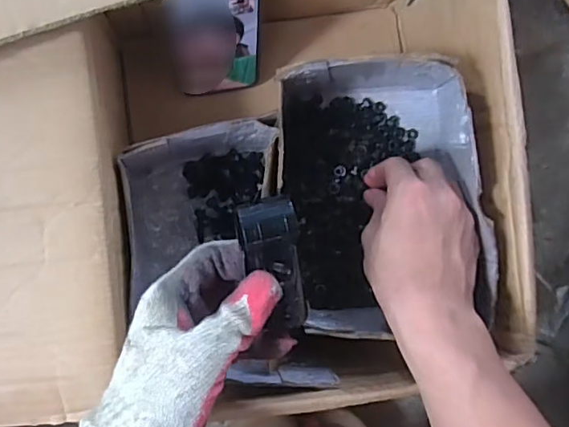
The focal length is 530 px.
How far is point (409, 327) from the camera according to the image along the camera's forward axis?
1.216ft

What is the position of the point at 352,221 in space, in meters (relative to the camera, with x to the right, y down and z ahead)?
(0.057, 0.005, 0.482)

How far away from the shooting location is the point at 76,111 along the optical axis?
0.352m

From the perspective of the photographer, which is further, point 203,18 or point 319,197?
point 319,197

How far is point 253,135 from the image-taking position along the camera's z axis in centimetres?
44.4

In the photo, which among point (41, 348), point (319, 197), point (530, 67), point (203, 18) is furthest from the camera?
point (530, 67)

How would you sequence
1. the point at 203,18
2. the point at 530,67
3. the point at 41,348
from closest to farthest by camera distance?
the point at 41,348, the point at 203,18, the point at 530,67

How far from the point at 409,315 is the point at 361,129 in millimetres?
182

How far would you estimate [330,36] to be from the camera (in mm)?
521

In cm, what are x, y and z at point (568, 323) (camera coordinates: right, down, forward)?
(26.3, 10.0, 55.6)

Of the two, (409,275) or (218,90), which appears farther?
(218,90)

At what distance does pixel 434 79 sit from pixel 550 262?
0.214 meters

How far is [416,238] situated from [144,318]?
7.54 inches

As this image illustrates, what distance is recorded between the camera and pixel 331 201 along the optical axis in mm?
479

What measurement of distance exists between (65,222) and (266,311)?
0.507 ft

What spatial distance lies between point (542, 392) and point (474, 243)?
0.275 m

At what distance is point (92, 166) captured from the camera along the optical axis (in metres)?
0.357

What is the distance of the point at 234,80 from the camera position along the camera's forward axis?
487 millimetres

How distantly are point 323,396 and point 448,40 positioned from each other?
30.4 cm

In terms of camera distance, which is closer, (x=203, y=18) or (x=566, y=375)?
(x=203, y=18)

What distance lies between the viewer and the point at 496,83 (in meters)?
0.417

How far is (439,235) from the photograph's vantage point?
15.23 inches

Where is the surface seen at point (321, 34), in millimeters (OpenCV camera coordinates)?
(34, -177, 520)
